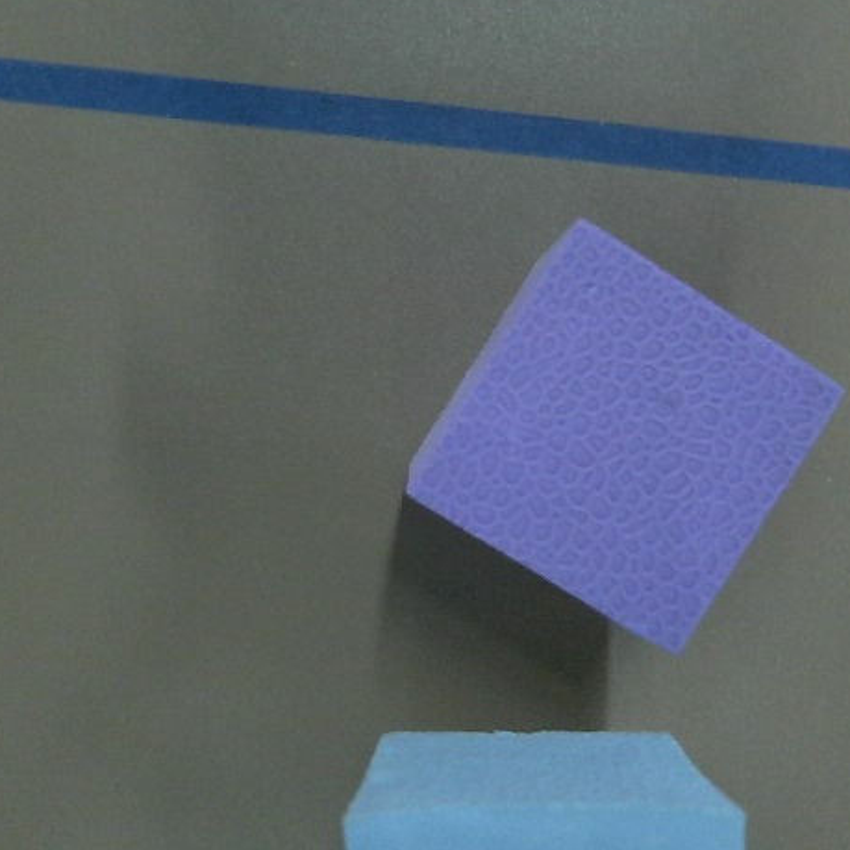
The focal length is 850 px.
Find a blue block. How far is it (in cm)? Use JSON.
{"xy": [541, 826], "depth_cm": 12.3}
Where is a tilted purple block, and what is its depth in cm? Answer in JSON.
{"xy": [632, 430], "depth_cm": 15.9}
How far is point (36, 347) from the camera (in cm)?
21.1
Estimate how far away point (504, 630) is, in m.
0.222
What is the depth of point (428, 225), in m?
0.214
